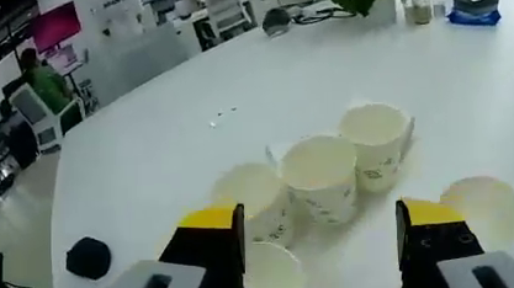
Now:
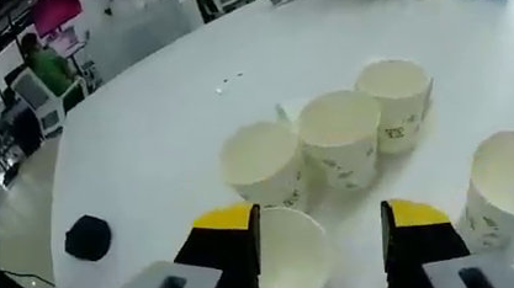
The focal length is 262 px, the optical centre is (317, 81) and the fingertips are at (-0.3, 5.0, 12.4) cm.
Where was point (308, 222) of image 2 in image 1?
[287, 255]
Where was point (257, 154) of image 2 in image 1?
[245, 194]
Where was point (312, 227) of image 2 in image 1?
[290, 260]
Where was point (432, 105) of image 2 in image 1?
[414, 143]
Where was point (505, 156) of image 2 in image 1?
[471, 201]
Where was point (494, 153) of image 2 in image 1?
[461, 197]
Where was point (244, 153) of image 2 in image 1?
[234, 191]
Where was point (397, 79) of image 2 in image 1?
[375, 126]
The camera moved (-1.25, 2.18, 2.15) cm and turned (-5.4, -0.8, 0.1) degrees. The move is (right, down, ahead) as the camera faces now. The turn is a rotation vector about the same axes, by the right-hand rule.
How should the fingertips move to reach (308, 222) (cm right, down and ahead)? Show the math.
Match in image 1: (287, 255)
Lens distortion: too large to triangulate
Depth by eye ≈ 14.2 cm
Right of the camera ≈ -0.6 cm
Down from the camera ≈ 8.6 cm
From the fingertips = (right, down, depth) - fingertips = (-0.6, 8.6, 14.2) - (-0.3, 5.0, 12.4) = (-0.3, 3.6, 1.8) cm
If I closed now, would that point be between the fingertips? no
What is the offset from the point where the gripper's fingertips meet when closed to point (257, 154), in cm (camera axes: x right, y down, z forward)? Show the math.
Match in image 1: (245, 194)
Lens distortion: too large to triangulate
Depth by eye ≈ 20.2 cm
Right of the camera ≈ -4.9 cm
Down from the camera ≈ 5.9 cm
From the fingertips = (right, down, depth) - fingertips = (-4.9, 5.9, 20.2) - (-0.3, 5.0, 12.4) = (-4.6, 0.9, 7.8) cm
If I closed now, would that point be between the fingertips? no
